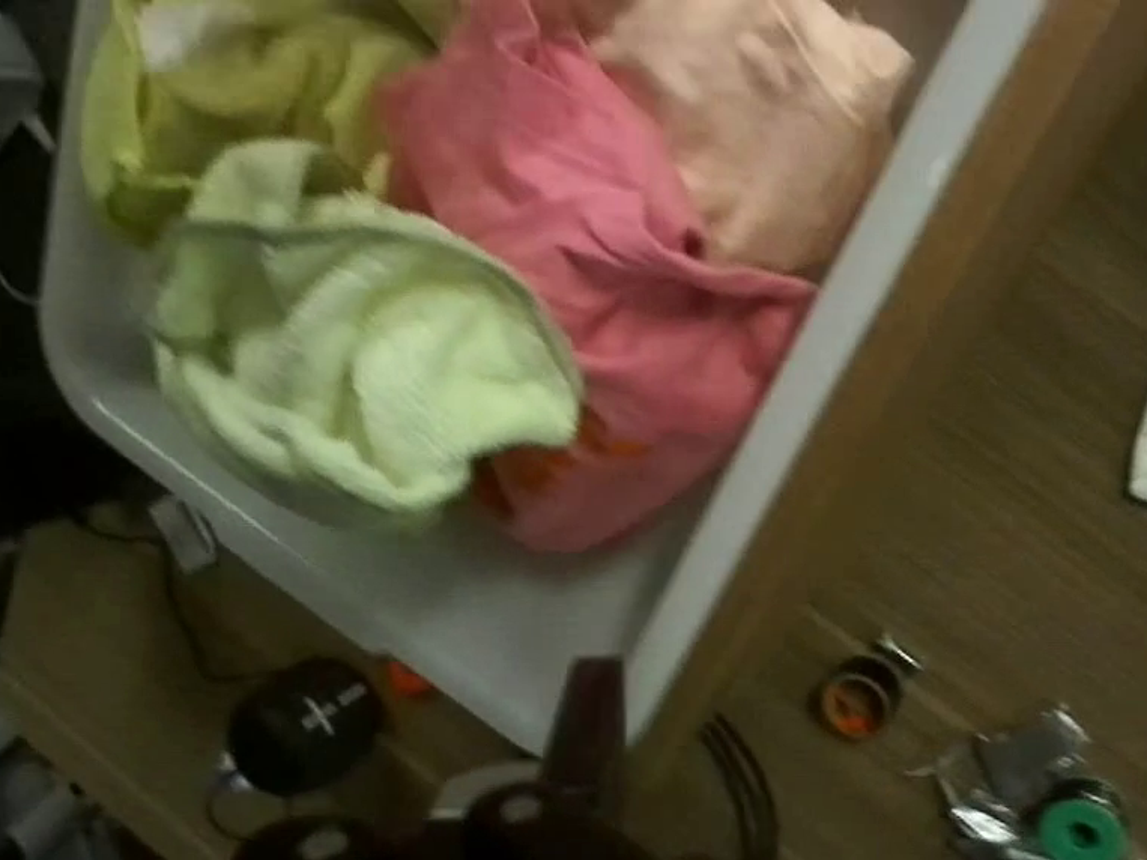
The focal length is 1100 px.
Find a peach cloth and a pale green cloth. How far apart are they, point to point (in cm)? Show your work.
Peach cloth: at (767, 77), depth: about 31.8 cm
Pale green cloth: at (367, 363), depth: about 27.9 cm
Difference in the image plane: about 13.6 cm
Depth difference = 31.8 - 27.9 = 3.9 cm
Total distance = sqrt(difference in the image plane^2 + depth difference^2) = sqrt(13.6^2 + 3.9^2) = 14.1 cm
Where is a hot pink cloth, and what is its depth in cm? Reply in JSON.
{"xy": [526, 148], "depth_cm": 30.0}
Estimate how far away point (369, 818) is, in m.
0.973
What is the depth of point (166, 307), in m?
0.304
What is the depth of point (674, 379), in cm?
32.6
